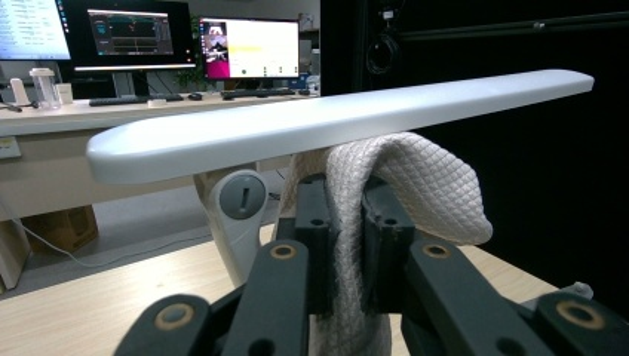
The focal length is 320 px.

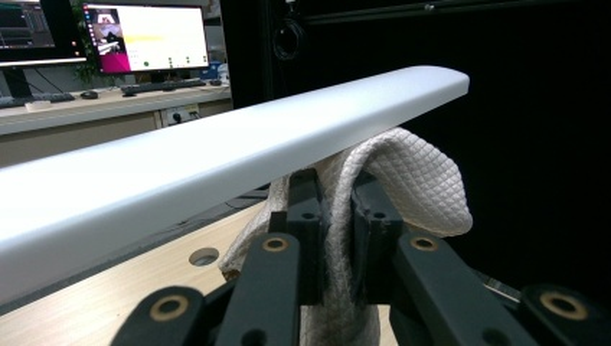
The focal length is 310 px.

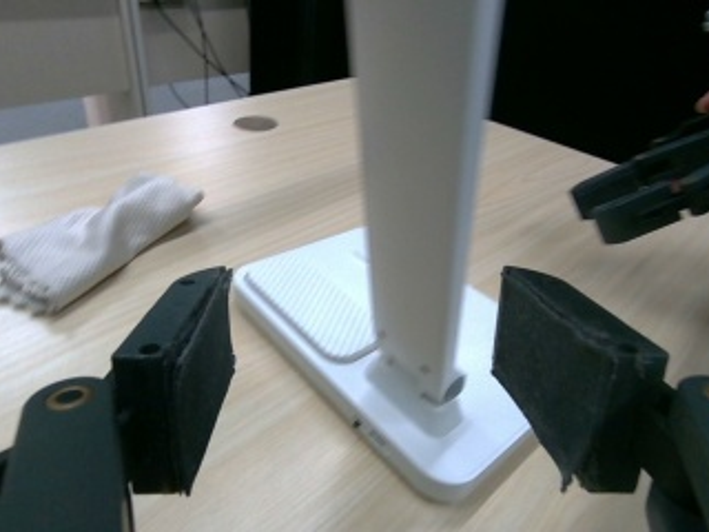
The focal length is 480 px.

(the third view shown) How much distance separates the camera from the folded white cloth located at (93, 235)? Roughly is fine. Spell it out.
Eleven inches.
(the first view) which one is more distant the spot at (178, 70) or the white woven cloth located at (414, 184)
The spot at (178, 70).
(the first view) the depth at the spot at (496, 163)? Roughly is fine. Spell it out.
Forty-six inches.
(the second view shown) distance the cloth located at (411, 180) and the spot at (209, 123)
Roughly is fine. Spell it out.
Three inches.
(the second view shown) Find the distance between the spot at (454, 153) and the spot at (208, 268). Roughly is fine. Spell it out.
Thirty-six inches.
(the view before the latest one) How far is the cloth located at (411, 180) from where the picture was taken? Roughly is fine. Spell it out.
Four inches.
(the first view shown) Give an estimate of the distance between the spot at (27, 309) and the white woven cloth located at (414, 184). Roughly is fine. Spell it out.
Twenty-two inches.
